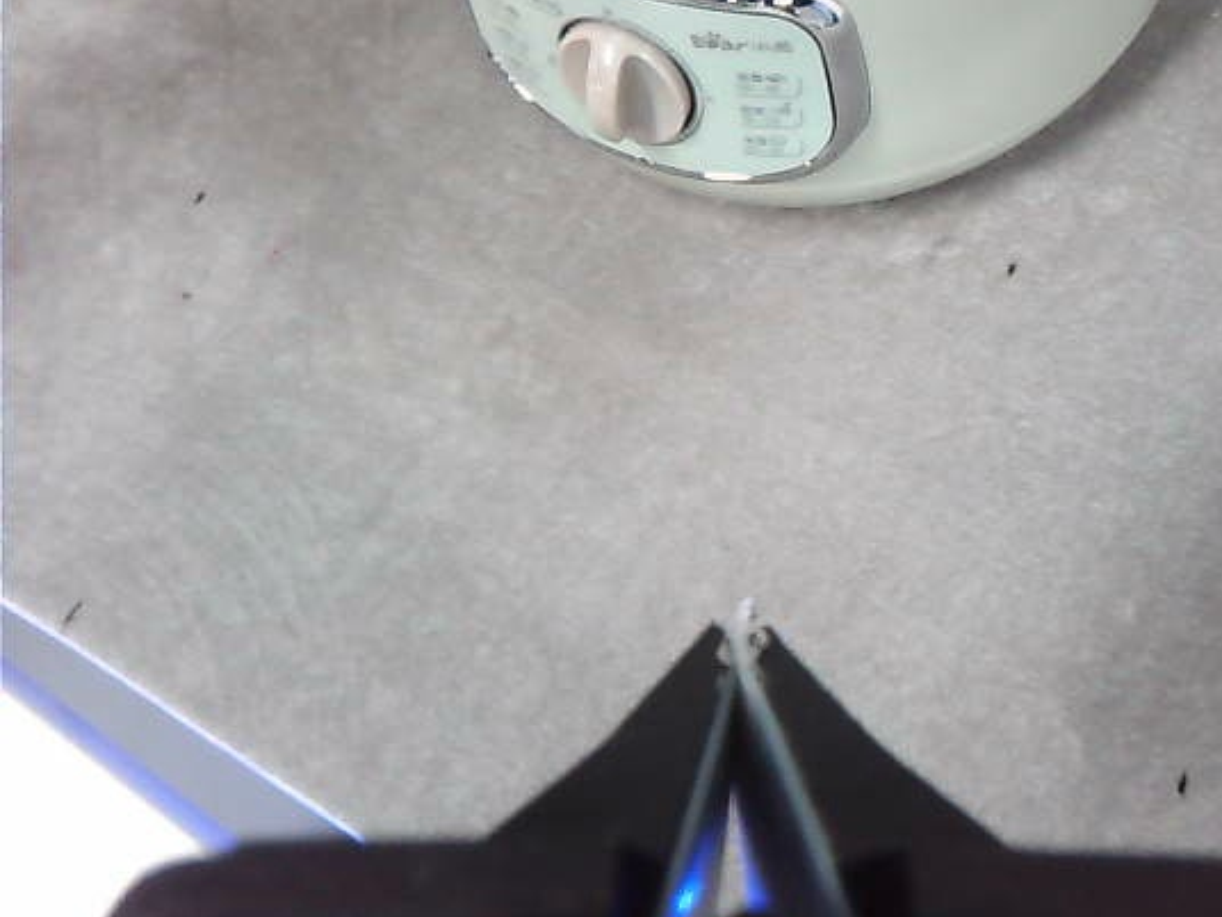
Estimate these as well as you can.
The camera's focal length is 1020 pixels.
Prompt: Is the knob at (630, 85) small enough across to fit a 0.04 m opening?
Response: Yes

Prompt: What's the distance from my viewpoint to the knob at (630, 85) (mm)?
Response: Roughly 273 mm.

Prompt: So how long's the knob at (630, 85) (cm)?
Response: It measures roughly 3.9 cm.

